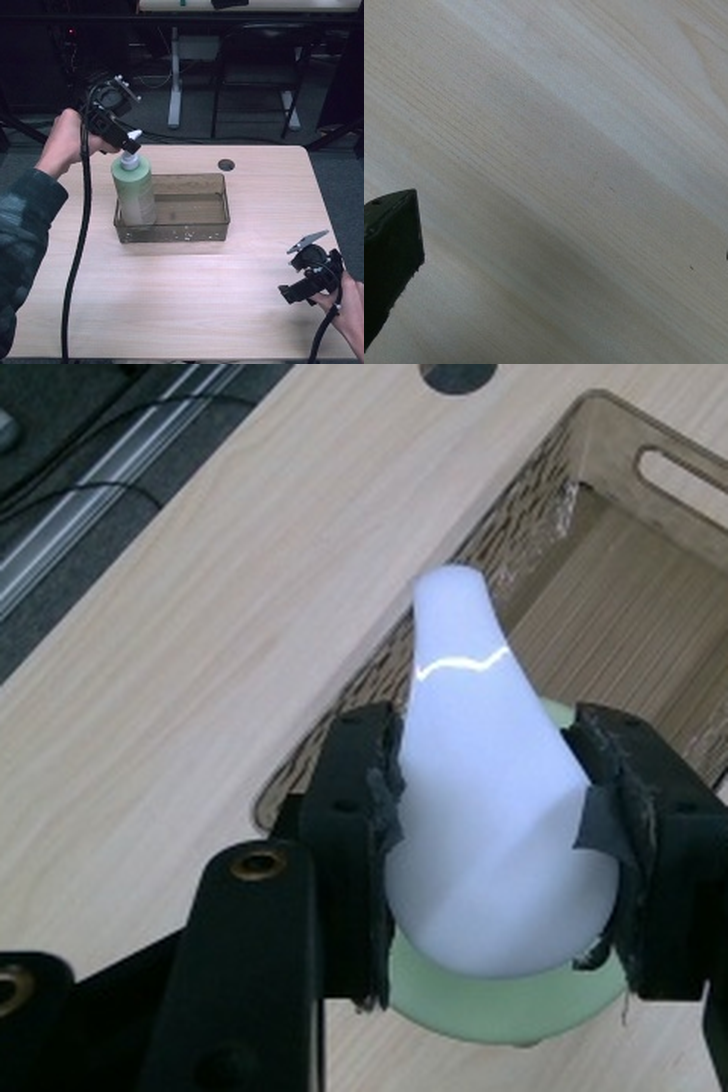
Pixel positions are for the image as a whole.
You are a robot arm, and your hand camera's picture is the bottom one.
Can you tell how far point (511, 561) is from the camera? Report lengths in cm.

38cm

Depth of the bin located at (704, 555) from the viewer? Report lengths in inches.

14in

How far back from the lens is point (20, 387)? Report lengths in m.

1.27m

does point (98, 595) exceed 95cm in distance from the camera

nope

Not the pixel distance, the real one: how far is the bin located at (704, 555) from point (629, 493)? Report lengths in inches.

2in

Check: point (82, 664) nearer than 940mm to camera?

yep

